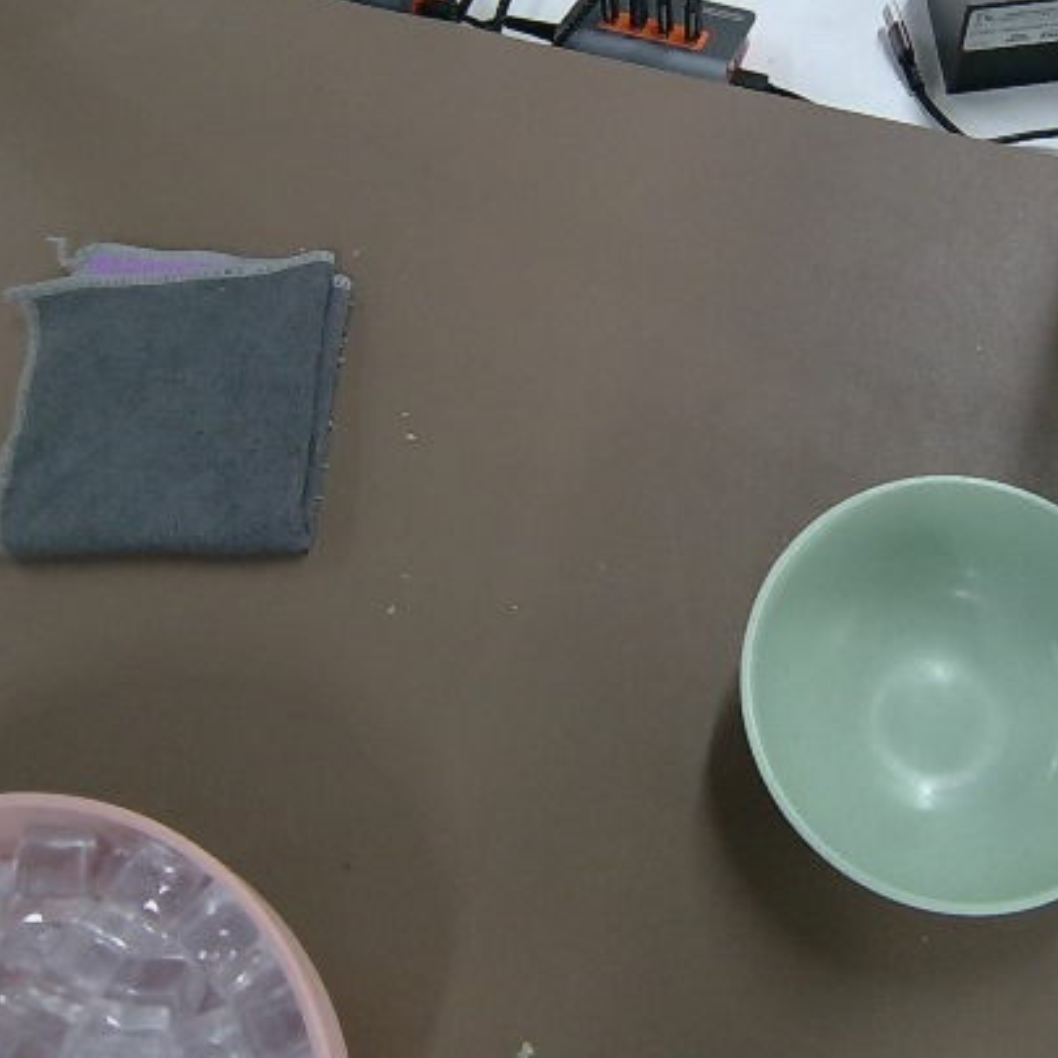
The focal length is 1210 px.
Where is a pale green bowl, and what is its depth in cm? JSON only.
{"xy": [962, 690], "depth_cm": 41.5}
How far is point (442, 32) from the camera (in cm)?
54.1
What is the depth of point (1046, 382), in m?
0.467
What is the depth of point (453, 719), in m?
0.431
